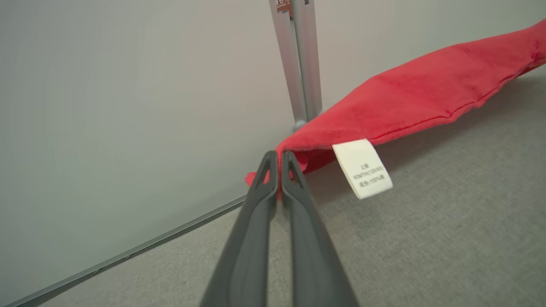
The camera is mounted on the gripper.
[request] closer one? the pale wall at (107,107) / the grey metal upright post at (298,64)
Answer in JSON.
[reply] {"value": "pale wall"}
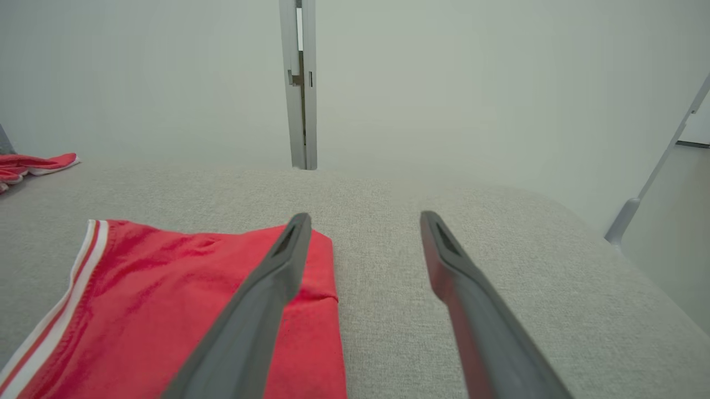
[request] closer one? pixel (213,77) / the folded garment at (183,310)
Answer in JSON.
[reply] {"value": "folded garment at (183,310)"}
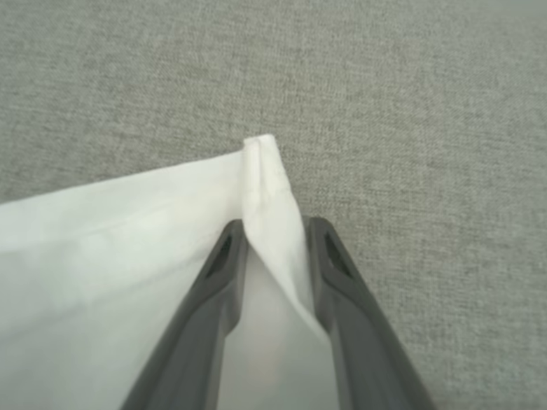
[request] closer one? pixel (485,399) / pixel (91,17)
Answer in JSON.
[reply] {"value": "pixel (485,399)"}
